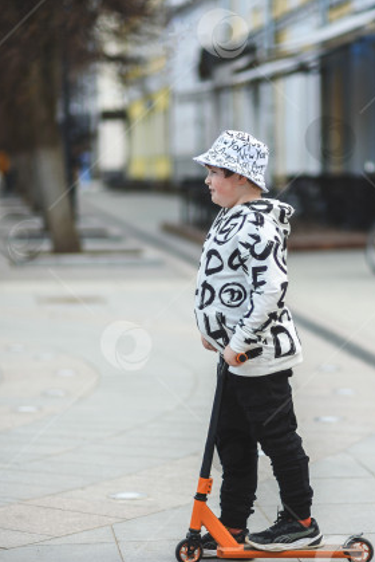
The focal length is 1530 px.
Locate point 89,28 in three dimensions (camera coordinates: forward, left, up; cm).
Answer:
(1923, 123, 316)

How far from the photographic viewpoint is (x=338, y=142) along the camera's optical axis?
32313mm

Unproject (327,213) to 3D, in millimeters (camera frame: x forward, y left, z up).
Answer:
(26278, -2399, 1148)

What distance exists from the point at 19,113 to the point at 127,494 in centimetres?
1979

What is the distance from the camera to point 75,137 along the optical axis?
1233 inches

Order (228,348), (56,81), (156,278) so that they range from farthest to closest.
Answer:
(56,81), (156,278), (228,348)

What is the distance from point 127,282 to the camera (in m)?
17.6

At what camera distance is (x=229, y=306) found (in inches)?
220

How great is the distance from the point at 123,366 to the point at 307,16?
966 inches

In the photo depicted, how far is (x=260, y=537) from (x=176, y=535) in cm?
51

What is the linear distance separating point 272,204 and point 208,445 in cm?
92

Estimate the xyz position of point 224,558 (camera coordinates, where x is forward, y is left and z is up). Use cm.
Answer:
(570, -14, -103)

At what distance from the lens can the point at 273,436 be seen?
5590 mm

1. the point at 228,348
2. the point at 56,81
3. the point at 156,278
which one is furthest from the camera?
the point at 56,81

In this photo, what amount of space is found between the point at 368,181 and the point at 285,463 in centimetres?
1880

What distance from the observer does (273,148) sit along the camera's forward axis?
122ft

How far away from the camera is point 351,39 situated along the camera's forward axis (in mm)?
22873

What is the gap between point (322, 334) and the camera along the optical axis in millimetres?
12589

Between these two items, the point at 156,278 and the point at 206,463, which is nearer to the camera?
the point at 206,463

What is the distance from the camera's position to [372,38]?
25300mm

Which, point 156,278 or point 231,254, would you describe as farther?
point 156,278

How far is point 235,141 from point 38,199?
27955mm

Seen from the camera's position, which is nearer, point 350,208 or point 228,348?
point 228,348
